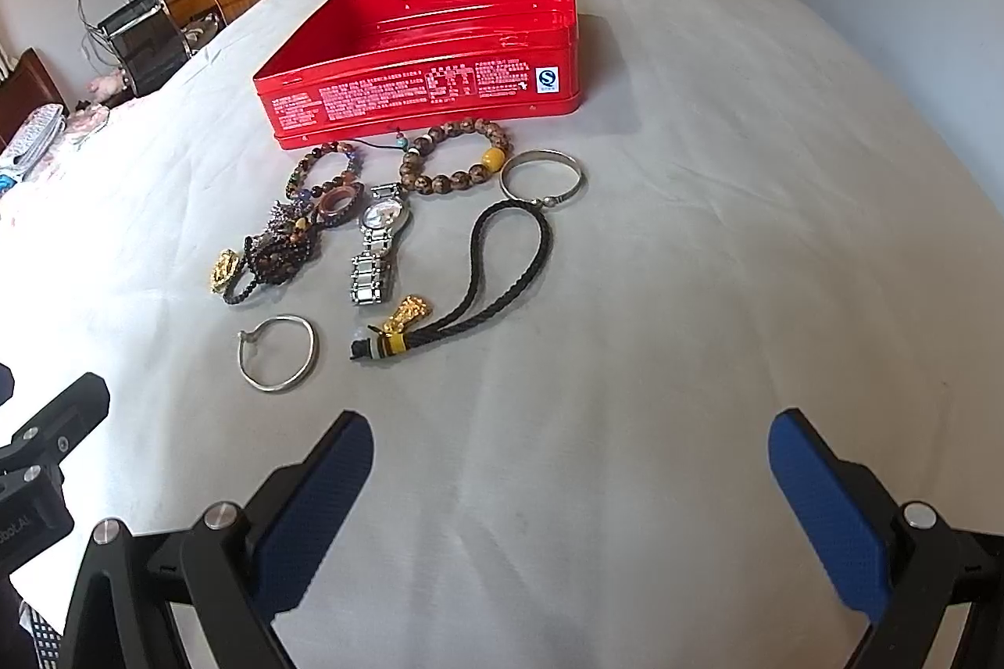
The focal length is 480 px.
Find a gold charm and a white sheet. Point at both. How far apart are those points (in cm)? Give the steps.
Gold charm: pixel (412, 309), depth: about 22.3 cm
White sheet: pixel (572, 577), depth: about 14.8 cm
Gap in the image plane: about 12.1 cm
Depth gap = 22.3 - 14.8 = 7.5 cm
Straight-line distance = sqrt(gap in the image plane^2 + depth gap^2) = sqrt(12.1^2 + 7.5^2) = 14.2 cm
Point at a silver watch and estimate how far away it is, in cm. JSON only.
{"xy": [381, 220], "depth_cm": 25.7}
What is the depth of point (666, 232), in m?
0.254
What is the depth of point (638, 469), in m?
0.174
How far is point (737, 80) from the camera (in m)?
0.372
